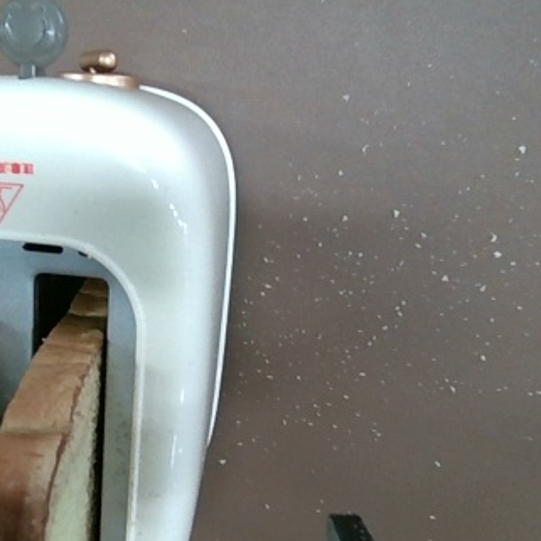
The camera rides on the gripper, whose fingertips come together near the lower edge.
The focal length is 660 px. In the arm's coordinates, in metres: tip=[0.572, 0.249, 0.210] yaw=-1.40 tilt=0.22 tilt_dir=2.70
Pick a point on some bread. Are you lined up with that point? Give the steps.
Bread: pixel (31, 511)
Where the gripper would land: (168, 420)
Error right in the image: about -0.025 m
Error up in the image: about 0.008 m (as if seen from straight overhead; perspective puts the point's pixel below the landing spot)
Image right, in the arm's axes = (cos(yaw), sin(yaw)) = (cos(-1.40), sin(-1.40)) = (0.170, -0.985)
Image up, in the arm's axes = (-sin(yaw), cos(yaw)) = (0.985, 0.170)
Move = error right * image right + error up * image up = -0.025 * (0.170, -0.985) + 0.008 * (0.985, 0.170) = (0.004, 0.026) m
New position = tip + move = (0.572, 0.249) + (0.004, 0.026) = (0.576, 0.275) m
Distance to move = sqrt(0.004^2 + 0.026^2) = 0.026 m
Lined up (within 0.02 m)? 0.026 >= 0.02, so no
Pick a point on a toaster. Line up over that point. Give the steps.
Toaster: pixel (39, 181)
Where the gripper would land: (168, 420)
Error right in the image: about -0.039 m
Error up in the image: about 0.081 m
Image right, in the arm's axes = (cos(yaw), sin(yaw)) = (cos(-1.40), sin(-1.40)) = (0.170, -0.985)
Image up, in the arm's axes = (-sin(yaw), cos(yaw)) = (0.985, 0.170)
Move = error right * image right + error up * image up = -0.039 * (0.170, -0.985) + 0.081 * (0.985, 0.170) = (0.073, 0.052) m
New position = tip + move = (0.572, 0.249) + (0.073, 0.052) = (0.645, 0.301) m
Distance to move = sqrt(0.073^2 + 0.052^2) = 0.090 m
Lined up to begin with (within 0.02 m)? 0.090 >= 0.02, so no
